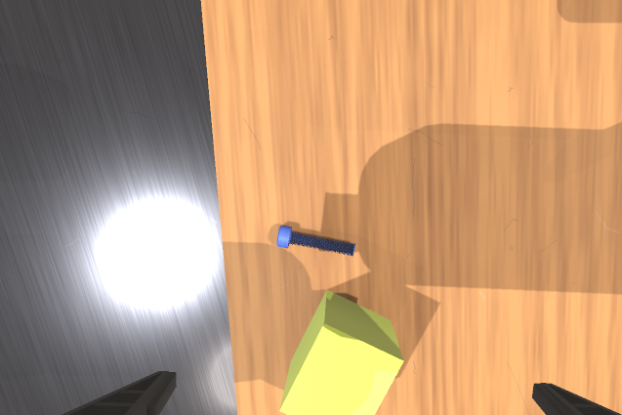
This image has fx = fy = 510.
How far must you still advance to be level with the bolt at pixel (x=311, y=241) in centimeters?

about 8.5 cm

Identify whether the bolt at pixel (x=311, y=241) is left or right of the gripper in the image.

left

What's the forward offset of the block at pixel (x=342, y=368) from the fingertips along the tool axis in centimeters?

about 4.5 cm

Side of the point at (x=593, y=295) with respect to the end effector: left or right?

right

